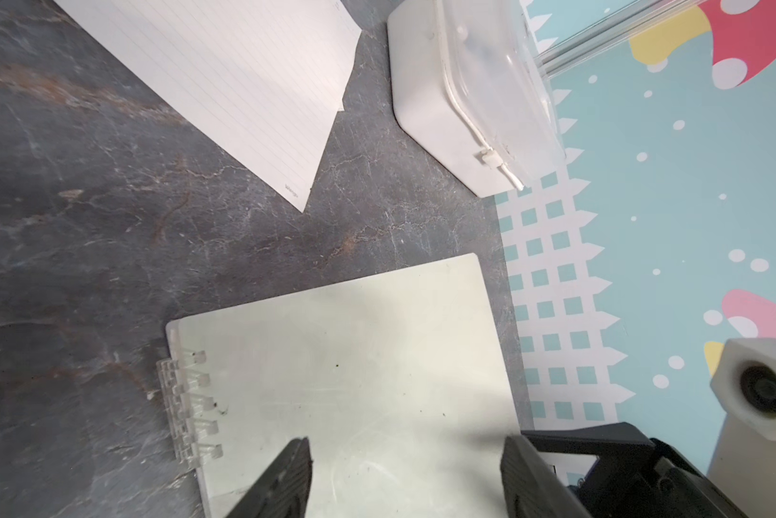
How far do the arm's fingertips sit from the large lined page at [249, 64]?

Around 226 millimetres, I'd say.

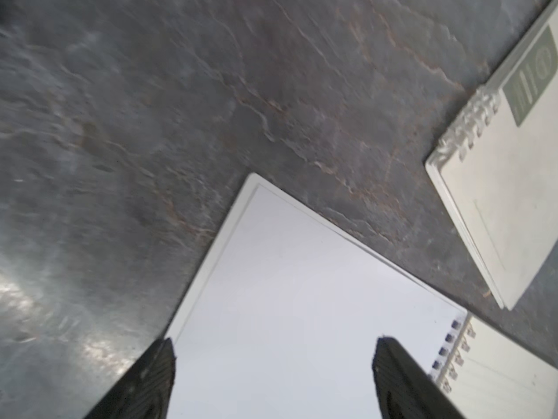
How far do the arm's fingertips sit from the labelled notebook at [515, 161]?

Around 215 millimetres, I'd say.

